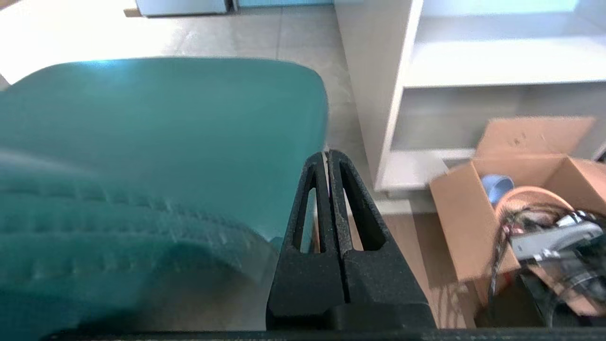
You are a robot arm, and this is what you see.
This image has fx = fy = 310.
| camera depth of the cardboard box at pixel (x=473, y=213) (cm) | 70.8 |
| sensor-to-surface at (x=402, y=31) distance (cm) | 55.0 |
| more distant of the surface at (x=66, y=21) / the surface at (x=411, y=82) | surface at (x=66, y=21) |
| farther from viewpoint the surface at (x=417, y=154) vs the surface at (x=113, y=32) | surface at (x=113, y=32) |
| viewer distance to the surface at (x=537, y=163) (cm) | 77.4 |
